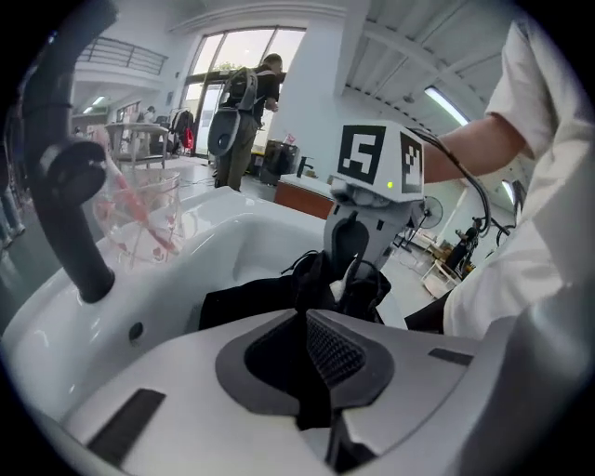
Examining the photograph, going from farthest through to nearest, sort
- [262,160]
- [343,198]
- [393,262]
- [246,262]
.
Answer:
[262,160] > [393,262] > [246,262] > [343,198]

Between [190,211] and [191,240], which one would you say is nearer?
[191,240]

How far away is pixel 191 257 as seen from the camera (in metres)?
0.147

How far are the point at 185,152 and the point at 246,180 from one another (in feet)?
9.256

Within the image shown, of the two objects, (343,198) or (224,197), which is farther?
(224,197)

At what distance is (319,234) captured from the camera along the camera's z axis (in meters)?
0.293

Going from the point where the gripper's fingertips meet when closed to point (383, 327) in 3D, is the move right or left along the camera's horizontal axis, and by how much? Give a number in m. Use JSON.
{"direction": "right", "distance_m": 0.040}

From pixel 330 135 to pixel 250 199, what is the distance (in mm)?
3188

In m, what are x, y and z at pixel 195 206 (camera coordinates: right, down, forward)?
(-0.197, -0.063, 0.227)

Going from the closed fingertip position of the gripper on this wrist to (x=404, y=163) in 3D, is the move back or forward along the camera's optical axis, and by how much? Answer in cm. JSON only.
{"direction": "back", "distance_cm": 2.0}

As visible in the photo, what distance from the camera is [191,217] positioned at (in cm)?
19.8

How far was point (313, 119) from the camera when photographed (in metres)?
2.425

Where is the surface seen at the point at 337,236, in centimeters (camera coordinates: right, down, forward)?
(5.3, -0.5, 19.4)

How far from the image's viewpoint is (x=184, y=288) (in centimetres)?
13.6

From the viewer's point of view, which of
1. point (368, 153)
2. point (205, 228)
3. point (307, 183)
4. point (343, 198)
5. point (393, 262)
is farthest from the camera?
point (393, 262)

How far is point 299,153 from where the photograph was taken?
2.769 meters

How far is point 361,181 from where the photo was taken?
0.389ft

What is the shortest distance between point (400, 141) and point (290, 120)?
11.360 ft

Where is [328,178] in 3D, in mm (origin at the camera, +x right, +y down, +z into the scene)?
(666, -1420, 3013)

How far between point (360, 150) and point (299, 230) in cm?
20.1

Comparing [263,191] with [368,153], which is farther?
[263,191]

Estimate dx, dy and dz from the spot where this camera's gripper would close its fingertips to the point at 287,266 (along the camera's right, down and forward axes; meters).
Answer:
(-0.033, 0.003, 0.187)

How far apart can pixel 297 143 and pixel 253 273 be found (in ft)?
10.590

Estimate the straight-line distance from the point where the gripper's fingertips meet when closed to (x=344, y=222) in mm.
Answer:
114

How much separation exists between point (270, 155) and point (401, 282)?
3126 millimetres

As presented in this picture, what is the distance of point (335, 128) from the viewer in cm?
248.0

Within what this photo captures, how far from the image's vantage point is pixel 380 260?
0.140m
